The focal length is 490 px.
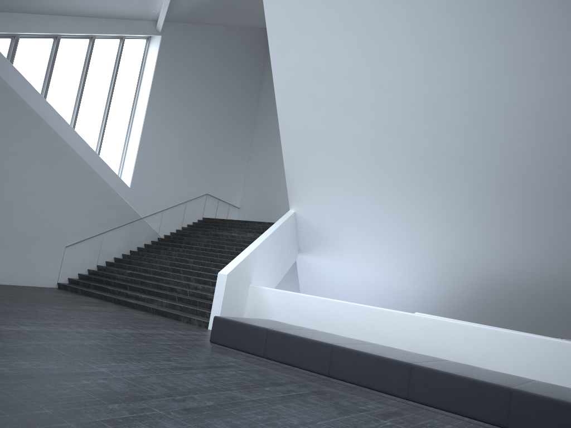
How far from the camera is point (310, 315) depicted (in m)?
11.5

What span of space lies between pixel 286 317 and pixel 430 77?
20.7 feet

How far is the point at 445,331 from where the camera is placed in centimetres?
962

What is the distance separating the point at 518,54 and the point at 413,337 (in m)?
5.63

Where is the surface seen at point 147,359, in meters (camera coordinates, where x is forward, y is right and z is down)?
(6.58, -1.84, 1.93)

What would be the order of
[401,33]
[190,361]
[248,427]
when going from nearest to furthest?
[248,427]
[190,361]
[401,33]

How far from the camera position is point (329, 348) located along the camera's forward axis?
6.78 m

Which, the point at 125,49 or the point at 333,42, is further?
the point at 125,49

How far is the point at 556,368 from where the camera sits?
8393 millimetres

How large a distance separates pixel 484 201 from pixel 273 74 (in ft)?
20.4

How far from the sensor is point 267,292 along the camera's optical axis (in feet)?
40.8

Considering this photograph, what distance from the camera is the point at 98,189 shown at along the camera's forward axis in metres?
16.3

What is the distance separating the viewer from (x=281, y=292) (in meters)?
12.2

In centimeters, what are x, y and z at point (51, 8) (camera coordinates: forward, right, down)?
(1356, -643, -565)

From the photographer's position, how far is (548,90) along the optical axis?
8.55m

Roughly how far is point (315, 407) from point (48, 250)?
1182cm

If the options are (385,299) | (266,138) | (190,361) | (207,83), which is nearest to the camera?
(190,361)

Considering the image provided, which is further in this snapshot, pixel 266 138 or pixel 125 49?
pixel 266 138

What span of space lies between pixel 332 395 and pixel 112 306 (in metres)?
7.83

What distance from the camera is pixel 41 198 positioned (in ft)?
46.7

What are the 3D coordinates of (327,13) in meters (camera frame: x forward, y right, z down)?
(10.69, 0.90, -4.35)

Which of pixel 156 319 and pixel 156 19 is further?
pixel 156 19

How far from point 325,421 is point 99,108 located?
14.7 m
